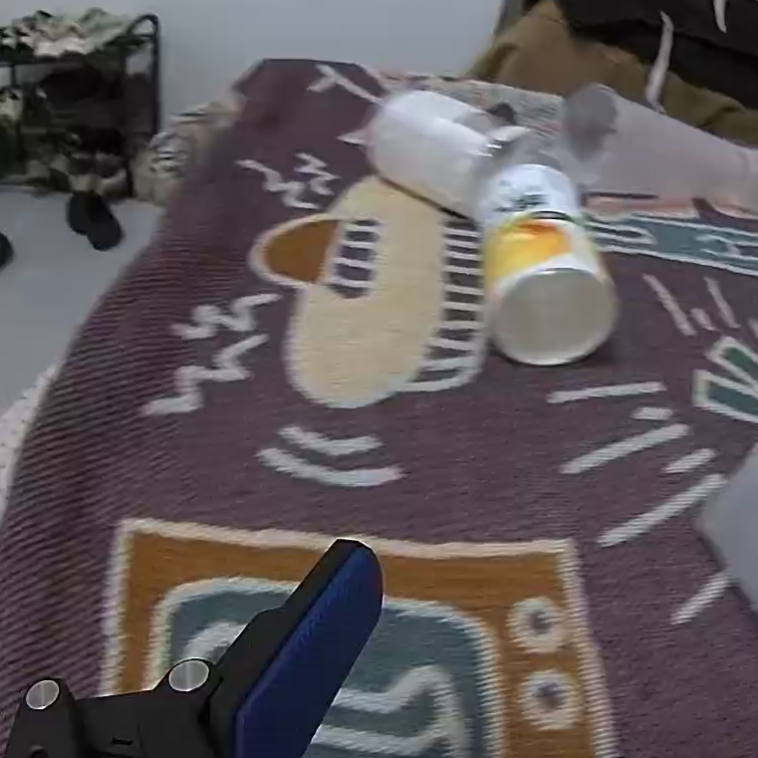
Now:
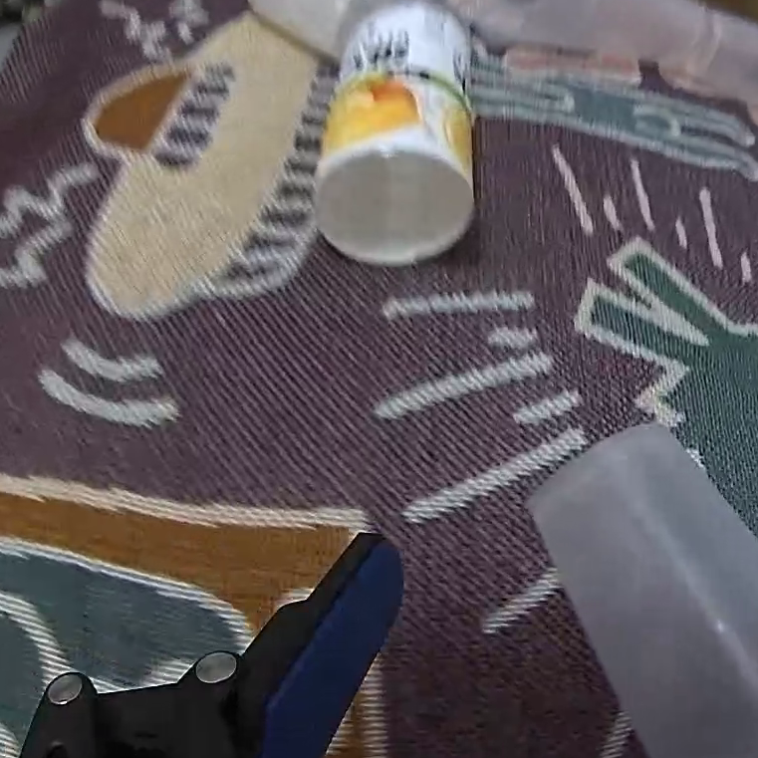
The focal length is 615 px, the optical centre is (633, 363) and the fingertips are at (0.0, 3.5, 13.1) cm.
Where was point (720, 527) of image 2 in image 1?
out of view
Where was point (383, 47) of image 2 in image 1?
[521, 195]
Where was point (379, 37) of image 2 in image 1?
[514, 188]
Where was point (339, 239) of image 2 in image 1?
[509, 347]
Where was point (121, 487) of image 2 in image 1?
[359, 534]
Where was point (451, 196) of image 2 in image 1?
[598, 308]
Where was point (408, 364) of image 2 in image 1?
[580, 435]
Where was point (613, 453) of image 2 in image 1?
out of view
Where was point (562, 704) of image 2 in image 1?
[743, 675]
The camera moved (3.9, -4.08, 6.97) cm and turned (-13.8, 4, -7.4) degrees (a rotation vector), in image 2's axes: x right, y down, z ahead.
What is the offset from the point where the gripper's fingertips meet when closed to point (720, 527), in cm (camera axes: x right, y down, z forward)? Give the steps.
In image 1: out of view, so can't triangulate
Depth ≈ 17.5 cm
Right of the camera ≈ 2.6 cm
Down from the camera ≈ 4.8 cm
From the fingertips = (right, down, depth) - fingertips = (2.6, 4.8, 17.5) - (0.0, 3.5, 13.1) = (2.6, 1.3, 4.4) cm
Between the fingers? no
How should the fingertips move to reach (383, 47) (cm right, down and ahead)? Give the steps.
In image 1: (521, 195)
Lens distortion: too large to triangulate
Depth ≈ 21.5 cm
Right of the camera ≈ -10.3 cm
Down from the camera ≈ -13.1 cm
From the fingertips = (right, down, depth) - fingertips = (-10.3, -13.1, 21.5) - (0.0, 3.5, 13.1) = (-10.3, -16.6, 8.4) cm
Between the fingers? no
